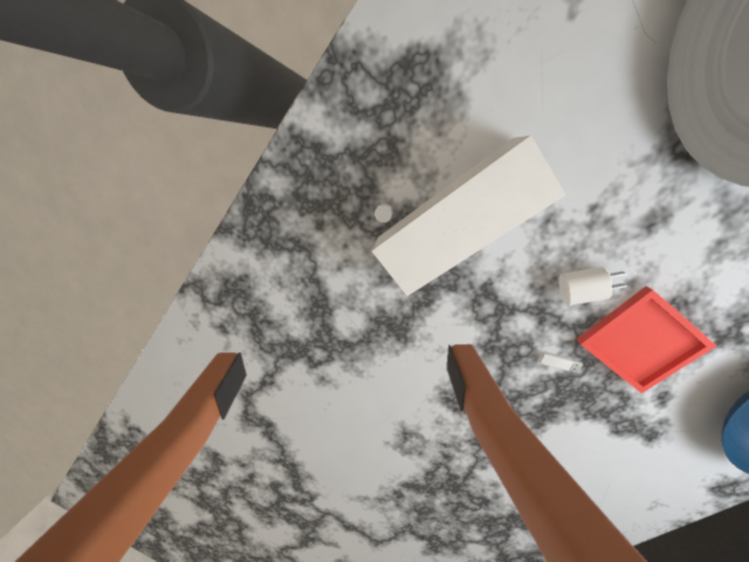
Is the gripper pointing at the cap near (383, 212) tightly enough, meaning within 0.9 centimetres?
no
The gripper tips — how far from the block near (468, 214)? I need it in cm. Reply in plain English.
The block near (468, 214) lies roughly 19.9 centimetres from the fingertips.
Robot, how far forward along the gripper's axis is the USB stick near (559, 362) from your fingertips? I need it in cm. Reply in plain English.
Moving straight along its axis, the tool tip reaches the level of the USB stick near (559, 362) after 19.3 centimetres.
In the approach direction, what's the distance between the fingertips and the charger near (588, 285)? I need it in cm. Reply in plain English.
The axial distance from the jaws to the charger near (588, 285) is 18.3 centimetres.
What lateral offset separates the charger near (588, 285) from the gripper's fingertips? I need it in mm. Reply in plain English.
I need to move sideways to line up with the charger near (588, 285), and the move is 212 millimetres to the right.
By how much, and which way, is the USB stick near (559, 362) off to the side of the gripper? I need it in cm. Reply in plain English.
To be in line with the USB stick near (559, 362), the fingertips should slide 21.6 centimetres to the right.
